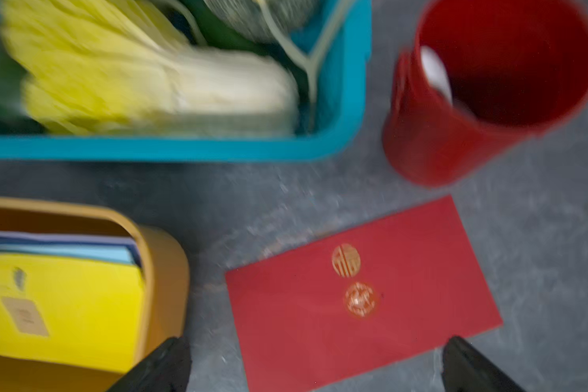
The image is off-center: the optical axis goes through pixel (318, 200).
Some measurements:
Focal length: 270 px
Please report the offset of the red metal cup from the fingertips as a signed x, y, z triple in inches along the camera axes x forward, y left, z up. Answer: (3.3, -5.1, 6.2)
